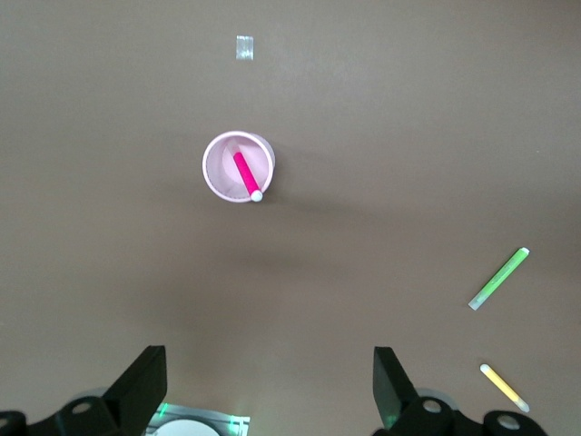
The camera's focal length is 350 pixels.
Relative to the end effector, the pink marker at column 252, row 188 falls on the left.
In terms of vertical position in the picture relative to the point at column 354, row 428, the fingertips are further up.
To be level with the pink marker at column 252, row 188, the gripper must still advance 29.5 cm.
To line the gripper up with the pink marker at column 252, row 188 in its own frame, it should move 4.2 cm left and 7.9 cm up.
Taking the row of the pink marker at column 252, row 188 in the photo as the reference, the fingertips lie below it.
